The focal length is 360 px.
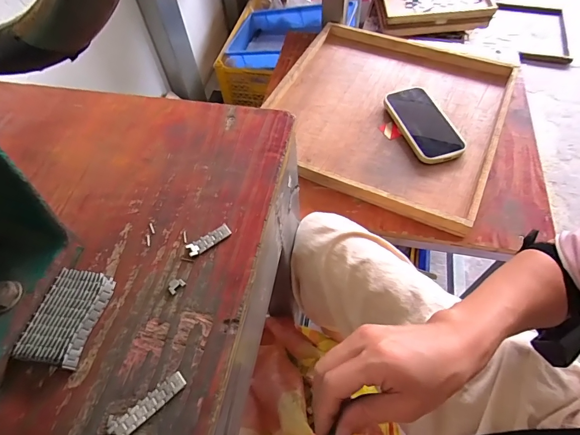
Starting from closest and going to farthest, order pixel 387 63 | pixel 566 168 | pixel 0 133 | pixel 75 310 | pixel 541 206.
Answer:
pixel 75 310, pixel 0 133, pixel 541 206, pixel 387 63, pixel 566 168

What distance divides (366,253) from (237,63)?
2.849 feet

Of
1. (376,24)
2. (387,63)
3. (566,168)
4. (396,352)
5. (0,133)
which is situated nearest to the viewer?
(396,352)

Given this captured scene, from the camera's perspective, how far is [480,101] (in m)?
0.671

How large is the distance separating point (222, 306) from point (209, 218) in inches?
3.23

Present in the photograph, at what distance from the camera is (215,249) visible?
302 millimetres

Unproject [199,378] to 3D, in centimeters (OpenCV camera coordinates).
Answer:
(-6.2, 11.1, 24.9)

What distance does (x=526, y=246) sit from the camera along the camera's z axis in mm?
369

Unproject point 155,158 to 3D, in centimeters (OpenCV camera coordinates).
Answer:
(-13.3, -5.8, 35.9)

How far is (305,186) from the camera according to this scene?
0.600 metres

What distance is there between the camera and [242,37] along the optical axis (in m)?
1.173

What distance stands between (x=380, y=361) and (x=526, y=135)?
1.940 feet

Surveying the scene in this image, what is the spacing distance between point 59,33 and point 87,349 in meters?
0.209

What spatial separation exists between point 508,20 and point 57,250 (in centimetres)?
185.5

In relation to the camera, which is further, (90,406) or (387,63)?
(387,63)

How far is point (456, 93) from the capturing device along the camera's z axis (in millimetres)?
687

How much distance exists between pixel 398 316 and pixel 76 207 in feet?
1.195

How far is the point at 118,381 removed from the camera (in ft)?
0.825

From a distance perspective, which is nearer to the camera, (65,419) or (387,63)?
(65,419)

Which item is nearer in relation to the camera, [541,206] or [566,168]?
[541,206]

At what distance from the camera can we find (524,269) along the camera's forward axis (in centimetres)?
33.2

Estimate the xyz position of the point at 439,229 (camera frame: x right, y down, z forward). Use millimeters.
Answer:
(223, 18, 543)

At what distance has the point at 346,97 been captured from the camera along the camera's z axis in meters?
0.697
